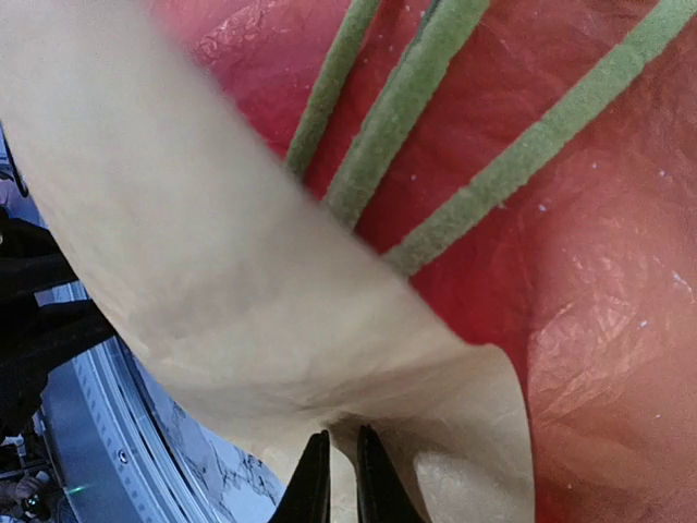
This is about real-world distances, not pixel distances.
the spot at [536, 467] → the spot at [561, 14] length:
10.4 centimetres
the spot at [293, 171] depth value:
10.7 centimetres
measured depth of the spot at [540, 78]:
6.8 centimetres
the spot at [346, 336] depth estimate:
8.2 centimetres
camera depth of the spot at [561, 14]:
6.3 centimetres
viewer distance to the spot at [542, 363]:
7.0 centimetres
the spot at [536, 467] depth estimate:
7.0 centimetres
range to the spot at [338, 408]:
9.2 centimetres
